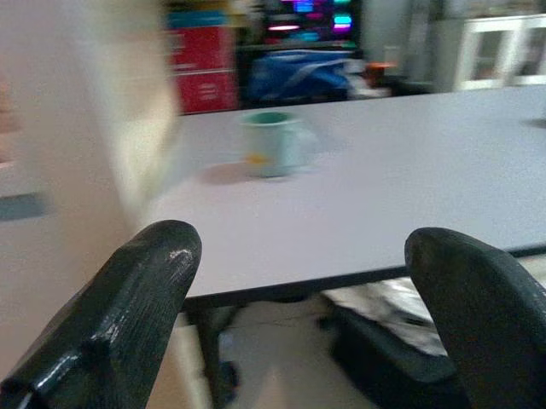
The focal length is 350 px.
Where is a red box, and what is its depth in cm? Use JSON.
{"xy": [206, 91], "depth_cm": 91.9}
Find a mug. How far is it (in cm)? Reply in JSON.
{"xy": [277, 140], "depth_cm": 46.5}
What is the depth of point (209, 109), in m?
0.939
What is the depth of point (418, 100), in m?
0.914
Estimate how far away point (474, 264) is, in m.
0.074
